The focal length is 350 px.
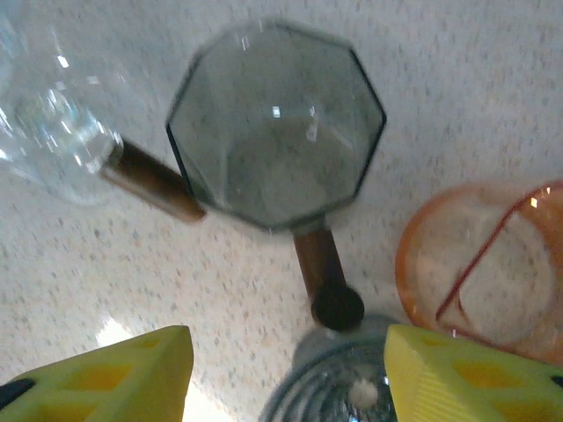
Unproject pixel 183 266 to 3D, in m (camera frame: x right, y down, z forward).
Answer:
(-0.064, 0.034, 0.223)

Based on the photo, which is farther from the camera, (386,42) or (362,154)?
(386,42)

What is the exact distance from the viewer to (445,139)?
0.717 feet

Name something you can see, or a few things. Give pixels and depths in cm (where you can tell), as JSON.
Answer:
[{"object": "octagonal grey dripper", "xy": [277, 132]}, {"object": "orange dripper", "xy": [479, 272], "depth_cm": 20.6}]

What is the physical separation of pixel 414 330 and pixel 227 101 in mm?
101

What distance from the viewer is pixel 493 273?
206mm

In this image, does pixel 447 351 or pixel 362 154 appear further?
pixel 362 154

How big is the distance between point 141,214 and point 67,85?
0.369 ft

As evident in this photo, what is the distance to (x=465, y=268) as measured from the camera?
0.207 meters

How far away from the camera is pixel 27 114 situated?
246 millimetres

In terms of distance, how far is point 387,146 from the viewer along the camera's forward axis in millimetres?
221

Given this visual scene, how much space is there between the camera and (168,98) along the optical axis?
0.238 m

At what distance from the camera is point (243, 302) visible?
217 mm

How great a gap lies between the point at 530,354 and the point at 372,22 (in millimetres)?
231

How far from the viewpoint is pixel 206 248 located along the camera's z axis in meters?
0.223

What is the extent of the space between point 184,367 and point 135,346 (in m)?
0.016

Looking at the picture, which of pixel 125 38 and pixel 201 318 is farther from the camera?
pixel 125 38

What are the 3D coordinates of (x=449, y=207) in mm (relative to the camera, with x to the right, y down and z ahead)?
(103, -4, 212)
